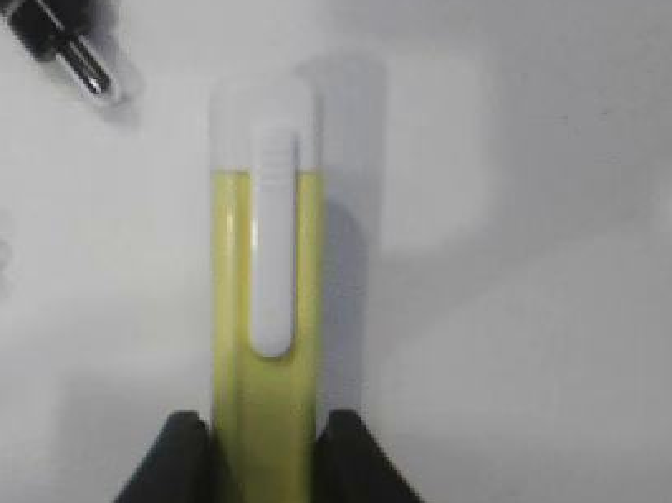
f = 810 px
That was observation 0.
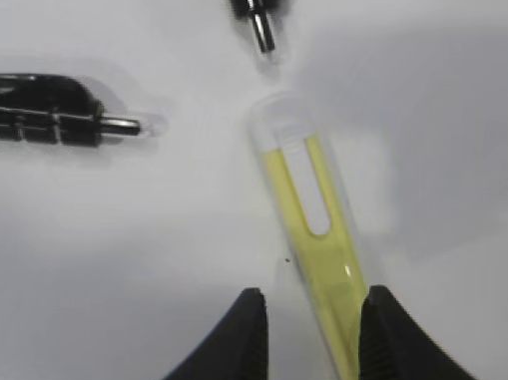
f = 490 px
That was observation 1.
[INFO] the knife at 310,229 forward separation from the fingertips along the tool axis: 15 mm
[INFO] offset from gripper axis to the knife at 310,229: Left 0 mm; up 12 mm
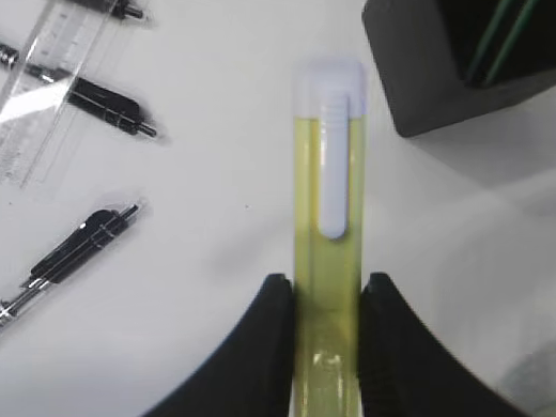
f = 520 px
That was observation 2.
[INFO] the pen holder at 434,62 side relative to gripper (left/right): Right
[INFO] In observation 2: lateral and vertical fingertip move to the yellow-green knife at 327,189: Right 1 mm; up 27 mm
